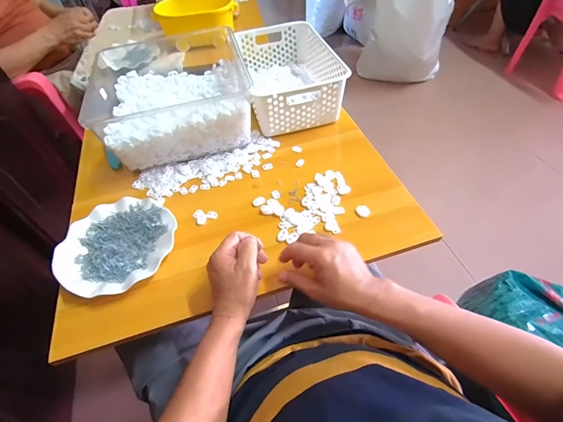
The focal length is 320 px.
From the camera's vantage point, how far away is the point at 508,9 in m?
1.625

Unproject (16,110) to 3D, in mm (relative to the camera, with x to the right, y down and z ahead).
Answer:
(-732, -279, 876)

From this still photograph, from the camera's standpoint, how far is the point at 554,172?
1.205 meters

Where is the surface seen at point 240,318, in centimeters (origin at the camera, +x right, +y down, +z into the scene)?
(-5.0, 13.2, 39.1)

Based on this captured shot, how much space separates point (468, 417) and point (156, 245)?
1.502 feet

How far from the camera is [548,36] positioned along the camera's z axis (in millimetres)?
1732

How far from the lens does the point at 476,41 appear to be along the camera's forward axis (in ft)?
6.081

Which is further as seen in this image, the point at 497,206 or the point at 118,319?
the point at 497,206

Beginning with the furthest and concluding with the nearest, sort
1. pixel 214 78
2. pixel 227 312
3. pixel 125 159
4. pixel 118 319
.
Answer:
pixel 214 78, pixel 125 159, pixel 118 319, pixel 227 312

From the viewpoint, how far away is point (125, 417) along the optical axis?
831mm

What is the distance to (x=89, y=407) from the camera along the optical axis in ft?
2.670

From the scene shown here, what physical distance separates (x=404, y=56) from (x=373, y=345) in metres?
1.531

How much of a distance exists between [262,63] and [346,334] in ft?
2.301

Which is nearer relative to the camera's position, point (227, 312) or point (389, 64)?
point (227, 312)

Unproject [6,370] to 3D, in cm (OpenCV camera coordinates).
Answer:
(-57.4, 33.3, 66.2)

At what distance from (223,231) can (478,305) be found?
573mm

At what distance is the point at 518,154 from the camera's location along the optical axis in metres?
1.343

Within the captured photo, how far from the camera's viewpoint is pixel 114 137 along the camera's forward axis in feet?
1.907

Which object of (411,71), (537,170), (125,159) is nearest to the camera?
(125,159)

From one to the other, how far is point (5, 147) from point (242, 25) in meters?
0.831

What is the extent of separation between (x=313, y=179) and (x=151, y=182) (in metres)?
0.317

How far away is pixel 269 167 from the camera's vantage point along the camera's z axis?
632 millimetres

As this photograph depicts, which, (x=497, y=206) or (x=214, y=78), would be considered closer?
(x=214, y=78)
